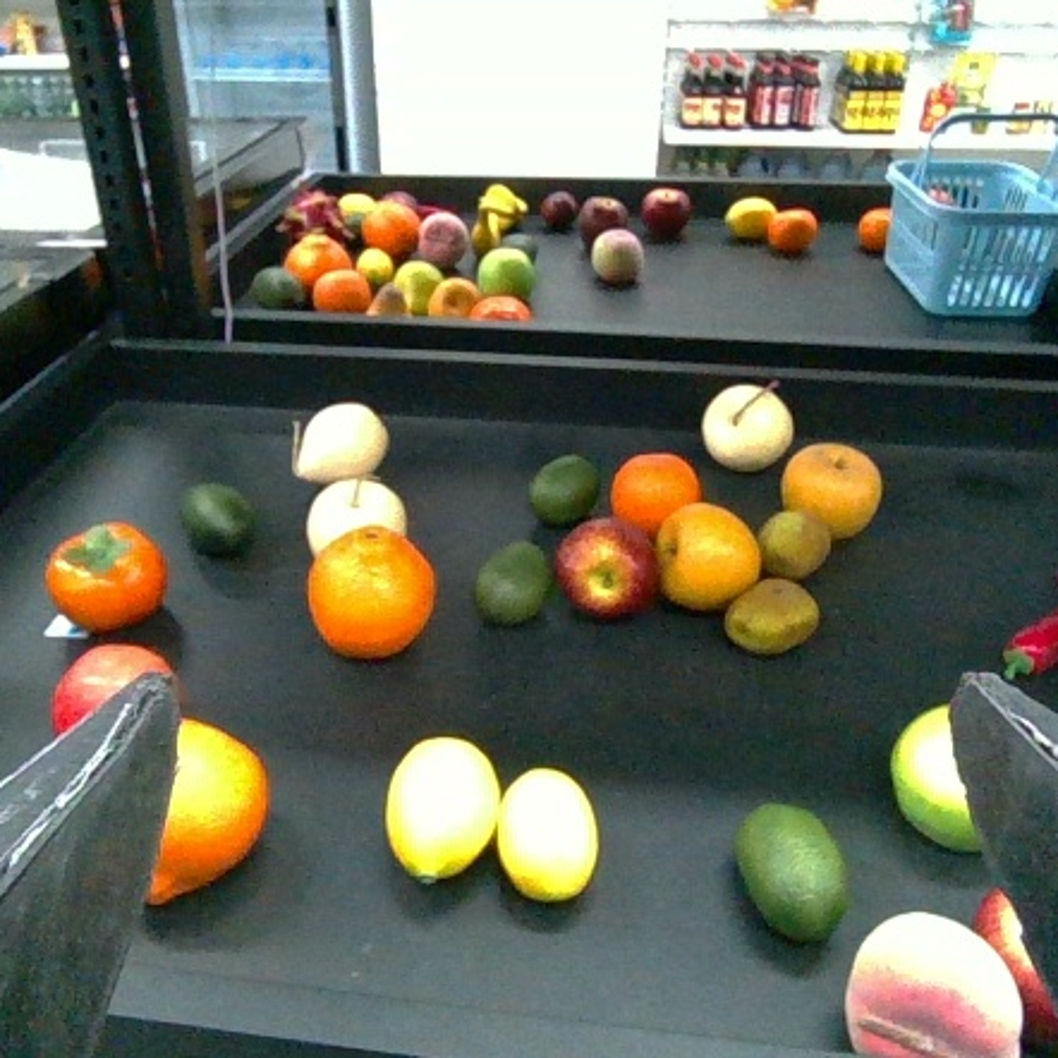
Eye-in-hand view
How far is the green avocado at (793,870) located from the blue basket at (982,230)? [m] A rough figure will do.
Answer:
1.08
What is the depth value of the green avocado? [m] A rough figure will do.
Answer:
0.51
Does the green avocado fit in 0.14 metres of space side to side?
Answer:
yes
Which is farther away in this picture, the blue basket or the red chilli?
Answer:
blue basket
